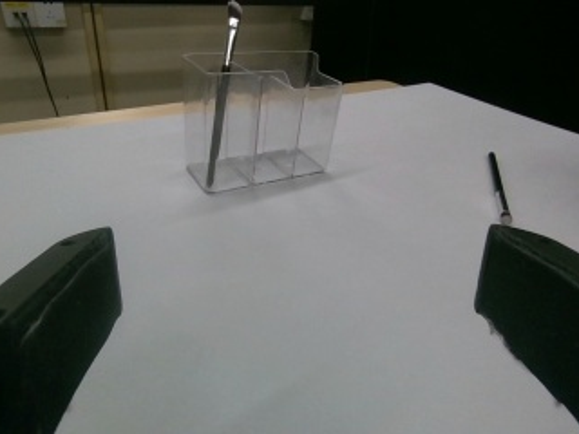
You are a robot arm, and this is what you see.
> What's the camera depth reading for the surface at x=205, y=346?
Approximately 8.0 in
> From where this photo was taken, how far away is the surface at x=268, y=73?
Approximately 11.6 in
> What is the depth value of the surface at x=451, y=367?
Approximately 8.5 in
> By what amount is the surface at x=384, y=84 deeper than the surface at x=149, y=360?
Approximately 22.4 in
